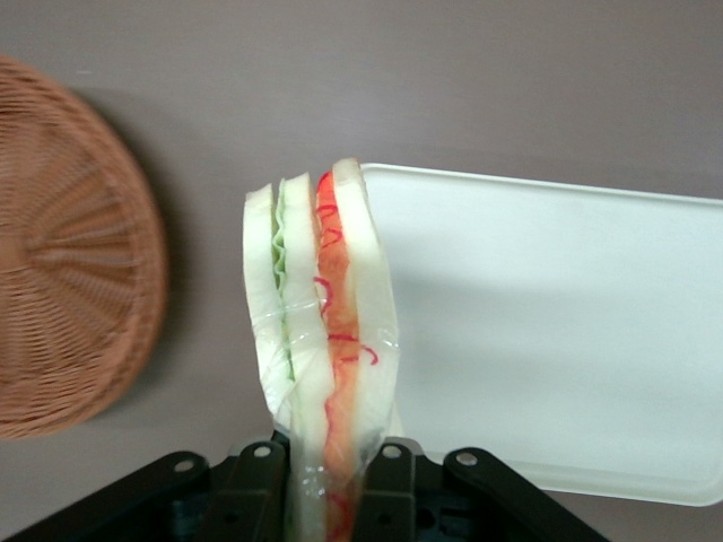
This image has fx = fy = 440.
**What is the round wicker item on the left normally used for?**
It is normally used for holding or serving things such as bread or fruit.

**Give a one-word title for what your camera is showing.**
Sandwich

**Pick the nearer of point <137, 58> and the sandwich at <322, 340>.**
The sandwich at <322, 340>.

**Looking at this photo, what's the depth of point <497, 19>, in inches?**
Around 13.1 in.

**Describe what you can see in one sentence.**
My black gripper is holding a wrapped sandwich above a grey surface, with a round woven basket on the left and a white rectangular tray on the right.

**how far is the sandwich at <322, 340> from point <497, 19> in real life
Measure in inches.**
Around 12.3 in.

